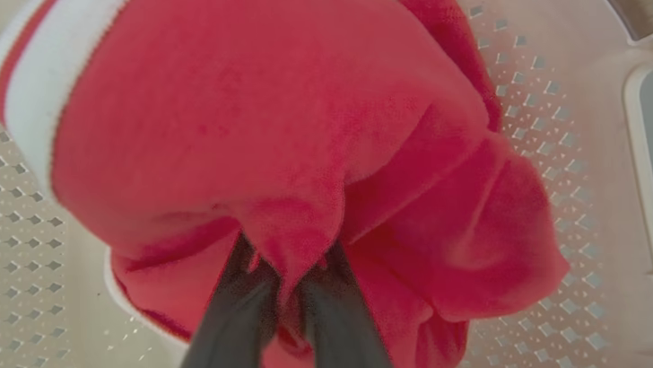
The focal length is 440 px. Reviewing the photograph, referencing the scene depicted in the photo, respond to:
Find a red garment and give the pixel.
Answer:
[266, 109]

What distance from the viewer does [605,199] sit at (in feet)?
0.492

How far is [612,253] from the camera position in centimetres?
14.8

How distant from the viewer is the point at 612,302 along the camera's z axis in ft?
0.479

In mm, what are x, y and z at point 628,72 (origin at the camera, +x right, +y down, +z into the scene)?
(96, -36, 140)

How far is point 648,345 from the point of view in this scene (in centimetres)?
13.4

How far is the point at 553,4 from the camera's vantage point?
156 millimetres

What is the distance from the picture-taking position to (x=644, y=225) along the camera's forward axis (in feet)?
0.453

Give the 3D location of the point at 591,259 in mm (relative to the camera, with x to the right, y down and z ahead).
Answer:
(91, 26, 154)

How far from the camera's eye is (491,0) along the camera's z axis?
17.2cm

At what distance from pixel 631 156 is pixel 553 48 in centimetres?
4.7

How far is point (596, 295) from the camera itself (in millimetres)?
151
